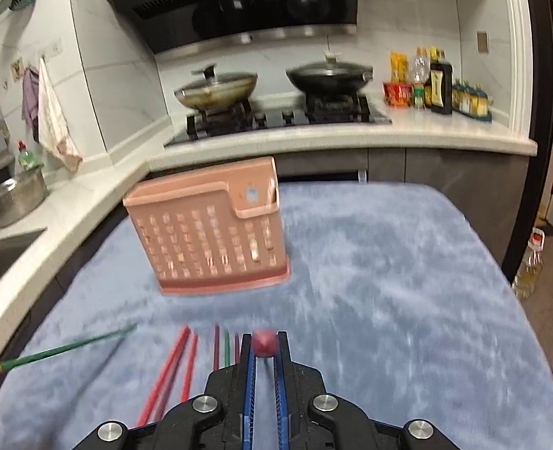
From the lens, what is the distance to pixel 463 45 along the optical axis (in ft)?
3.573

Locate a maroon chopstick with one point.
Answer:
(264,343)

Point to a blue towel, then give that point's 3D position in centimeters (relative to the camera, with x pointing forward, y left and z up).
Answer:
[387,282], at (35.6, -13.7, -6.7)

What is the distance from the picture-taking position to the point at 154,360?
303mm

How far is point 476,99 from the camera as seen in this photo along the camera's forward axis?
3.164 feet

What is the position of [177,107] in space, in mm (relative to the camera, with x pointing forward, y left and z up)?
(1384, 474, 591)

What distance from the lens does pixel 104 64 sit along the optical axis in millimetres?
860

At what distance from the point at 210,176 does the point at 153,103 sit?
1095 mm

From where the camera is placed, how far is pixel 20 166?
0.877 meters

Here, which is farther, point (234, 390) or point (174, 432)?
point (234, 390)

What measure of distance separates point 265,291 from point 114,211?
547 millimetres

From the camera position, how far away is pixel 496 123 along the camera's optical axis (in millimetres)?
966

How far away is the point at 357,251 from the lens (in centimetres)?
41.9

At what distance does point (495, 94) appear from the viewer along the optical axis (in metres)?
0.941

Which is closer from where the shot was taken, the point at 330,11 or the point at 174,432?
the point at 174,432

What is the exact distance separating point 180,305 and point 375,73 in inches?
52.36

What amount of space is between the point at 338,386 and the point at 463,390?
124 mm

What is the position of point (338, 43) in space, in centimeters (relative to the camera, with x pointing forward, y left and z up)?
(119.7, -28.1, 82.9)

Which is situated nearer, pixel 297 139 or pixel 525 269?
pixel 297 139
